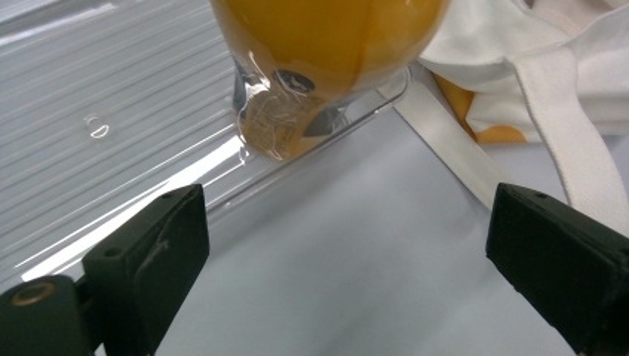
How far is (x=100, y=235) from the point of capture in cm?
17.4

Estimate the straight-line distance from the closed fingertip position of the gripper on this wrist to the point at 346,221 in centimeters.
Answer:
9.4

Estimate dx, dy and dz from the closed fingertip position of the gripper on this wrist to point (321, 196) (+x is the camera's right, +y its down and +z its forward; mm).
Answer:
(-6, 4, 89)

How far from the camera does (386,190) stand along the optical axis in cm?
21.2

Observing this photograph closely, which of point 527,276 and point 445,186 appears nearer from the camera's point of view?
point 527,276

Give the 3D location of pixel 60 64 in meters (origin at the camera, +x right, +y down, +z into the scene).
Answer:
(-0.142, -0.063, 0.178)

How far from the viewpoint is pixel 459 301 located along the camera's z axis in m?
0.21

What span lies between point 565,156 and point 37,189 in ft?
0.86

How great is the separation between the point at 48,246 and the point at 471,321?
0.846 feet

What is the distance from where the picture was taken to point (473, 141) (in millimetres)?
222

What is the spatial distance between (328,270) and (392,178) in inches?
2.86

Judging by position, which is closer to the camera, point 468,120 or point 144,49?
point 144,49

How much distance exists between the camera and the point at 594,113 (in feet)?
0.65

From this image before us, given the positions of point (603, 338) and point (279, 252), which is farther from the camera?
point (279, 252)

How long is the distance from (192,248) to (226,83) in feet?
0.45

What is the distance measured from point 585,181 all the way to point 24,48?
290mm

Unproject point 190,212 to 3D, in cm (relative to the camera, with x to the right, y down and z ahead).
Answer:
(-3.2, 0.9, 8.3)

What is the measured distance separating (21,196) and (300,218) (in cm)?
15.0

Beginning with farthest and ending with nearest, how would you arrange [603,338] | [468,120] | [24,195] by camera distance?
1. [468,120]
2. [24,195]
3. [603,338]

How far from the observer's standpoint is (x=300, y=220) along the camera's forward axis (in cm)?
19.9

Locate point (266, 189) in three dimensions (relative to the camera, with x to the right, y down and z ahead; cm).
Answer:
(-2.9, 0.7, 19.6)

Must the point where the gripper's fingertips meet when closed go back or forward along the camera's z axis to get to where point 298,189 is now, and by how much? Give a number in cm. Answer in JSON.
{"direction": "forward", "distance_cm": 8.7}

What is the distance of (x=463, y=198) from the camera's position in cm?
22.3

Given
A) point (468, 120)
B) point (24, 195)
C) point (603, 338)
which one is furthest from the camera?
point (468, 120)

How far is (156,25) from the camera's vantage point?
0.19 metres

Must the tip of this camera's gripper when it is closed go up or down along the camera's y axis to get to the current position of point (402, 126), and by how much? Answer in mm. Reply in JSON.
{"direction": "up", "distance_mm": 43}

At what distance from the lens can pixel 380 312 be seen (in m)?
0.20
